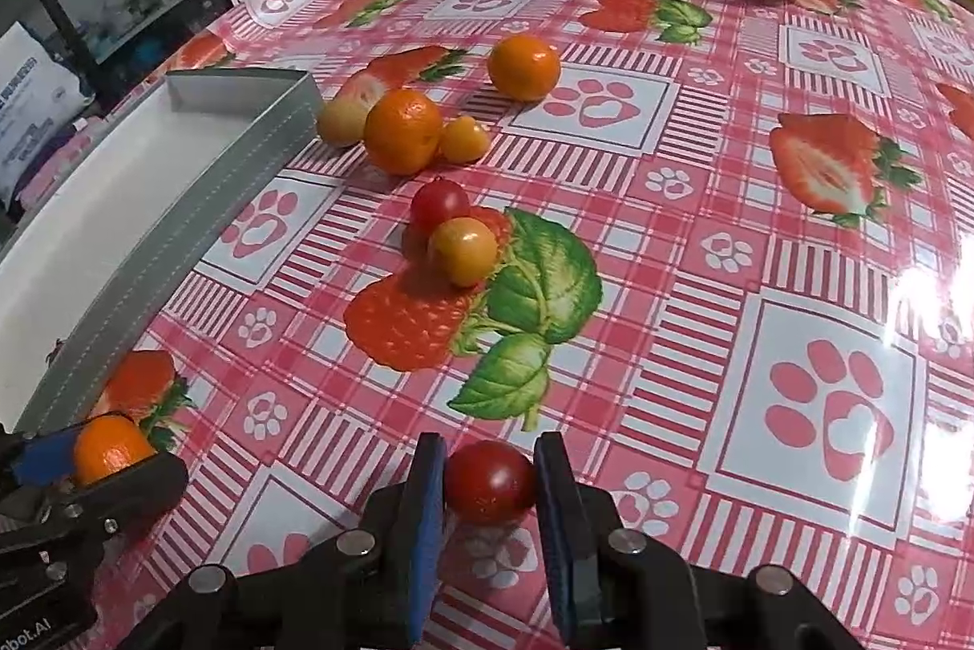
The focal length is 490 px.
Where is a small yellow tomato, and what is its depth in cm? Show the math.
Pixel: (461, 245)
Edges: (442, 224), (488, 275)
Span in the image = sqrt((488 - 442)^2 + (275 - 224)^2) = 69 px
True span ≈ 2.3 cm
Depth = focal length * true span / span in the image = 490 * 2.3 / 69 = 16.3 cm
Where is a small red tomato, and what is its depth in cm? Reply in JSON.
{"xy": [488, 473], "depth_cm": 10.9}
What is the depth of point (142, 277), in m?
0.191
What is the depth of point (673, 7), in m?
0.271
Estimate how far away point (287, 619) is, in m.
0.056
